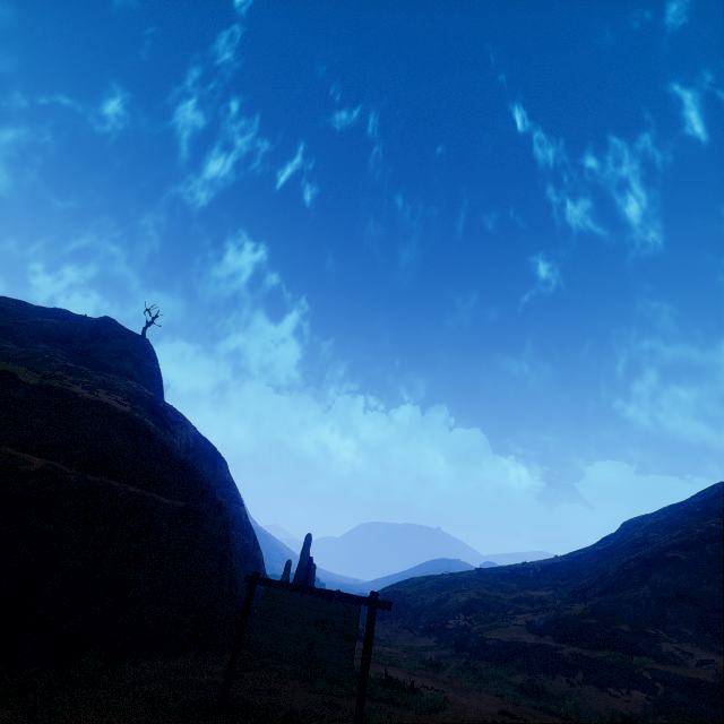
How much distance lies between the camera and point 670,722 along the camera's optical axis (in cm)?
1172

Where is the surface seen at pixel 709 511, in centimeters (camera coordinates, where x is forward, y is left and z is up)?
(3120, -2998, -1292)

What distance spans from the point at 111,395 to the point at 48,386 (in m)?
7.66

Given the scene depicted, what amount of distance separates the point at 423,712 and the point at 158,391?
109ft

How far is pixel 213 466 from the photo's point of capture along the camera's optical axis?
105ft

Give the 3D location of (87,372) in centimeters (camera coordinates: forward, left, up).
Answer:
(2170, 1645, -64)

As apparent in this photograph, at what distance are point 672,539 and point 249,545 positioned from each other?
3022cm

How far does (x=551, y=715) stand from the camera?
11.6m

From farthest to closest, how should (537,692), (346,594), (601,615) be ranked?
(601,615)
(537,692)
(346,594)

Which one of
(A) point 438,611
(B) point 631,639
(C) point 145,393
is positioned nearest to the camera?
(B) point 631,639

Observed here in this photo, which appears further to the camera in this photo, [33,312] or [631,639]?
[33,312]

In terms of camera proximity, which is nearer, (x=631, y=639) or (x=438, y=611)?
(x=631, y=639)

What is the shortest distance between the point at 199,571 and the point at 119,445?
5325 millimetres

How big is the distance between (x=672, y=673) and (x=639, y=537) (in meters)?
22.9

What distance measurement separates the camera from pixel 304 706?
26.1 ft

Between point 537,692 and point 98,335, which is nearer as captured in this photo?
point 537,692

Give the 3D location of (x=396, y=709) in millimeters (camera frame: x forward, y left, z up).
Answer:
(9031, -861, -8678)

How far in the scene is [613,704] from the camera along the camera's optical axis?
13.2 meters

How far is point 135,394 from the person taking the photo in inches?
910

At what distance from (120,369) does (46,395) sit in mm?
20078

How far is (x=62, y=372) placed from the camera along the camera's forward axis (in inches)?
774

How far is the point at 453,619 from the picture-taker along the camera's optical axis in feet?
91.4

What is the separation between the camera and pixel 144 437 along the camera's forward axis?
14.4 metres
